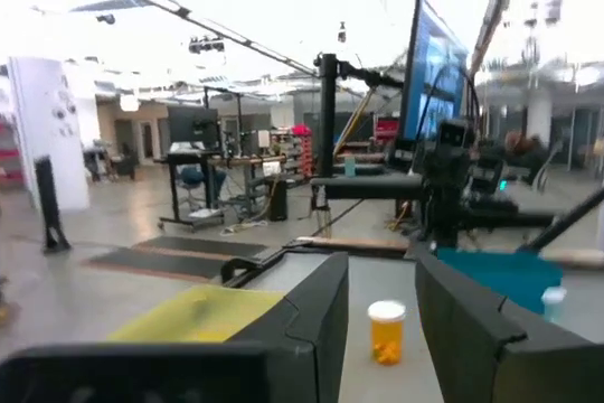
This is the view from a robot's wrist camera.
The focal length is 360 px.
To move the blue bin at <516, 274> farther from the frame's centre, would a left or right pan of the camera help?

left

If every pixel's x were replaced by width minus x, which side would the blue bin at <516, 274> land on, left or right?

left

